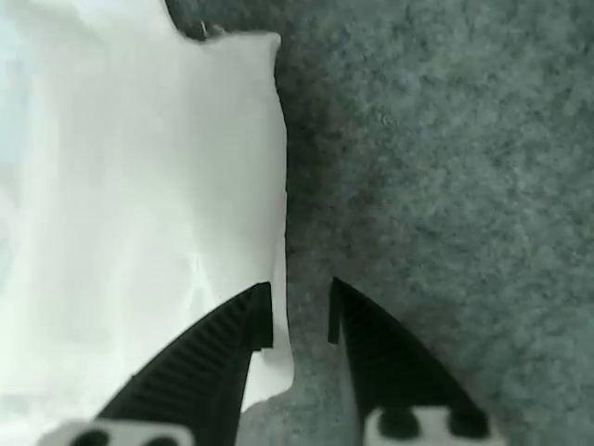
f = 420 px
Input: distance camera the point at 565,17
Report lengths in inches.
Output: approximately 5.6 inches
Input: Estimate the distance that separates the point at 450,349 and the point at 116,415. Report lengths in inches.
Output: approximately 5.2 inches
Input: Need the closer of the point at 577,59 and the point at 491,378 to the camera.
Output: the point at 577,59
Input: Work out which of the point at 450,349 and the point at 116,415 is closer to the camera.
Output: the point at 116,415
